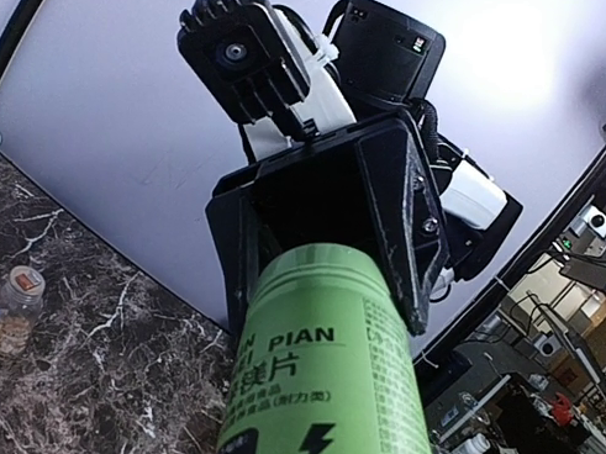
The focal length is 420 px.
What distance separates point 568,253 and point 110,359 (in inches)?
30.73

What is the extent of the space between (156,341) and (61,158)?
15.86 inches

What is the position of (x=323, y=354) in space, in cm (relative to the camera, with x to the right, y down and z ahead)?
(0.4, 2.7, 8.5)

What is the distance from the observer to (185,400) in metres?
0.50

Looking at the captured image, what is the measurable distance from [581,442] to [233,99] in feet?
13.66

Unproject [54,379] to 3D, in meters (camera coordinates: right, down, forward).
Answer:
(-0.271, 0.160, 0.384)

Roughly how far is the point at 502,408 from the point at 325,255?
148.12 inches

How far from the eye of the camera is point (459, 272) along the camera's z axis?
0.50 m

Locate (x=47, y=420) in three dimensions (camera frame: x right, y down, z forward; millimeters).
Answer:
(-256, 187, 337)

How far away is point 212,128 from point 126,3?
283 mm

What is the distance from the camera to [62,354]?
0.42 m

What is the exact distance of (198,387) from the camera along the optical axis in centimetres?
53.4

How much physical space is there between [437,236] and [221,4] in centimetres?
12.5

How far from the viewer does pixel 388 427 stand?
72mm

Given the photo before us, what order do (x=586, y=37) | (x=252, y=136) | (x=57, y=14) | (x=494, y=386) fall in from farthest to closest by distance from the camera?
(x=494, y=386), (x=57, y=14), (x=586, y=37), (x=252, y=136)

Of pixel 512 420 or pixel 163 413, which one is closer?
pixel 163 413

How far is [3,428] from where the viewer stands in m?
0.29

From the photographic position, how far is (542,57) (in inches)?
23.88

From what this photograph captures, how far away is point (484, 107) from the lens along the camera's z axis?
639 millimetres

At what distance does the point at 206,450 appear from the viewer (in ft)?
1.48

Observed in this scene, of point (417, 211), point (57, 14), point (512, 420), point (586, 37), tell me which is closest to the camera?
point (417, 211)

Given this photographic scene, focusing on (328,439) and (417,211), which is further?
(417,211)

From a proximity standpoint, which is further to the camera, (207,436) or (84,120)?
(84,120)
